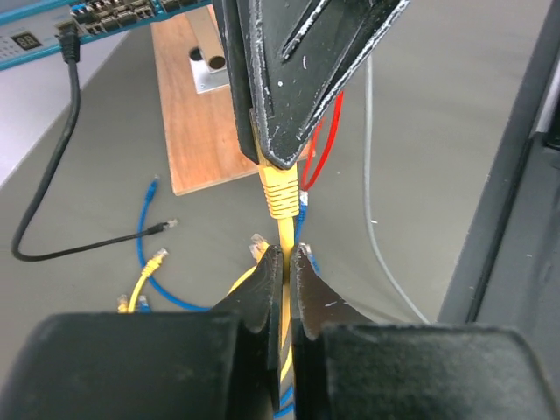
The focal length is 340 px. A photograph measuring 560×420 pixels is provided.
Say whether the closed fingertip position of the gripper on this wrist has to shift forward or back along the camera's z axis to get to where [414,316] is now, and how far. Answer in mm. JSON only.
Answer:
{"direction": "forward", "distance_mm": 276}

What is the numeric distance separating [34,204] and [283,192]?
0.783 ft

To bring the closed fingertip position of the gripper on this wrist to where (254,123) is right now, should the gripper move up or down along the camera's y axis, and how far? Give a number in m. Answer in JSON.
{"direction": "up", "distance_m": 0.050}

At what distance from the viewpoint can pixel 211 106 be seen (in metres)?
0.566

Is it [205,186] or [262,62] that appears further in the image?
[205,186]

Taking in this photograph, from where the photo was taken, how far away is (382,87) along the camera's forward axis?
0.554m

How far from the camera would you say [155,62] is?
2.072 feet

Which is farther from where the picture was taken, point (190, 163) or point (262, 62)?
point (190, 163)

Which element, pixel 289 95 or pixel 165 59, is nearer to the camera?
pixel 289 95

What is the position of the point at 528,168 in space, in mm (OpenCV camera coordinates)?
(341, -59, 473)

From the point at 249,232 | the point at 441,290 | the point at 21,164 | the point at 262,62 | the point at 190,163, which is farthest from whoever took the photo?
the point at 21,164

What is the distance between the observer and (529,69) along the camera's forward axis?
541 millimetres

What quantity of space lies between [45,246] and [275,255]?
53.4 centimetres

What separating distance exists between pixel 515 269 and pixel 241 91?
1.465 feet

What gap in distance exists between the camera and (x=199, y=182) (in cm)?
51.8

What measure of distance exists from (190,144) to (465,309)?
457 millimetres

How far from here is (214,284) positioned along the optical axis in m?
0.468

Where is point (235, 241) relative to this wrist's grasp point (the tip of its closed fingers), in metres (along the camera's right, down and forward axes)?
(-0.070, 0.024, 0.338)

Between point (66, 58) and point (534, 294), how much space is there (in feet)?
1.791

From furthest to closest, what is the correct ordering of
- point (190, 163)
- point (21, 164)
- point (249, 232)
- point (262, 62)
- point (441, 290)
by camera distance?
point (21, 164), point (190, 163), point (249, 232), point (441, 290), point (262, 62)

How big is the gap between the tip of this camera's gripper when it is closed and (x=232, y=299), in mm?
62

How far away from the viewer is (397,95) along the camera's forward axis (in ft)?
1.788

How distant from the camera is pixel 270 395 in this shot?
67 mm

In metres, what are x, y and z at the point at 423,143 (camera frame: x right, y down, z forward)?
(0.209, -0.101, 0.510)

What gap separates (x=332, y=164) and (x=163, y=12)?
30.5cm

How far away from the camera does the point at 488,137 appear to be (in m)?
0.502

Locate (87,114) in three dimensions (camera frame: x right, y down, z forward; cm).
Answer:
(-35.4, -17.3, 60.6)
